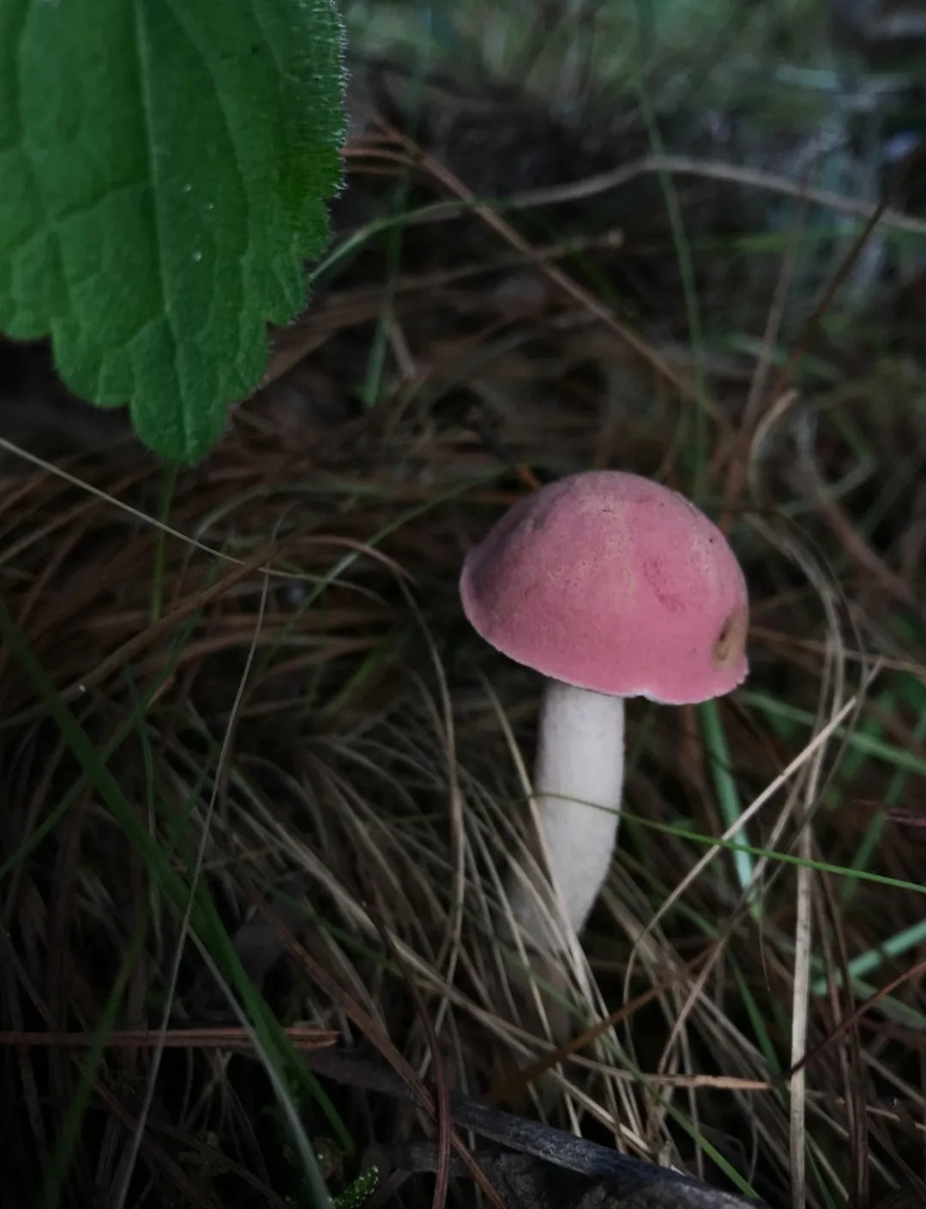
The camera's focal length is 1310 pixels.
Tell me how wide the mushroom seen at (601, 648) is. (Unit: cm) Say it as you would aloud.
Four centimetres.
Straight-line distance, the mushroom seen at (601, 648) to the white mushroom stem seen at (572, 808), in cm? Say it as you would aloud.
Four centimetres.
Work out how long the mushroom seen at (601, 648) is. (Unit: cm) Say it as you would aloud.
Seven centimetres.
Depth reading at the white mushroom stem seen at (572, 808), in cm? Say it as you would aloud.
Twenty-two centimetres.
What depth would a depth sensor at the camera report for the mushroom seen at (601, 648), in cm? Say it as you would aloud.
Nineteen centimetres.
